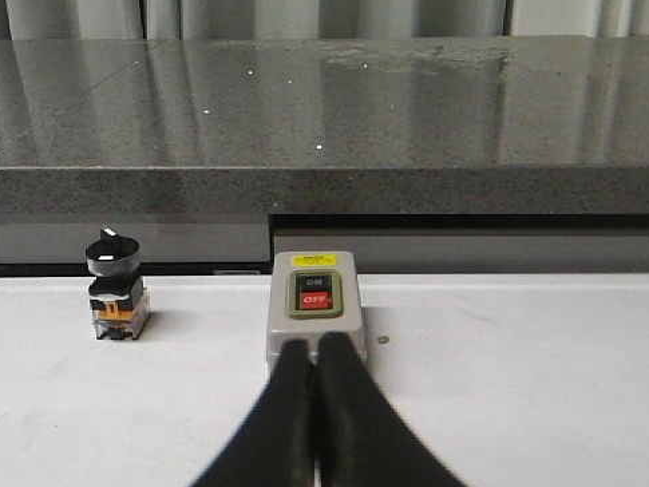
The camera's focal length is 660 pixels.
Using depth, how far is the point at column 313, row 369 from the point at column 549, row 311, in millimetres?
434 millimetres or so.
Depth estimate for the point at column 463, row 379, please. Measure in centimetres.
The depth is 42.6 centimetres.
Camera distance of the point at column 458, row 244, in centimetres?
Somewhere near 54.2 centimetres.
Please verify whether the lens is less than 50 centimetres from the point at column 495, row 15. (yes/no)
No
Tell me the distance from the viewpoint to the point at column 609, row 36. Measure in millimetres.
The camera is 1071 millimetres from the point at column 609, row 36.
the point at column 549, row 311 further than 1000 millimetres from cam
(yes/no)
No
